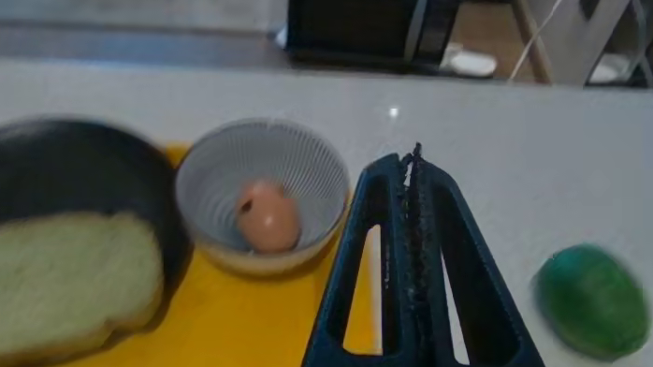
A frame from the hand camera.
1. After swapping the positions of the egg seen at [266, 218] and the lime seen at [590, 300] in an editor, which side of the egg seen at [266, 218] is the lime seen at [590, 300] on, right or left?
A: right B: left
B
2. If your gaze crosses the photo side to side and lands on the egg seen at [266, 218] later than the lime seen at [590, 300], which edge is it heading toward, right or left?
A: left B: right
A
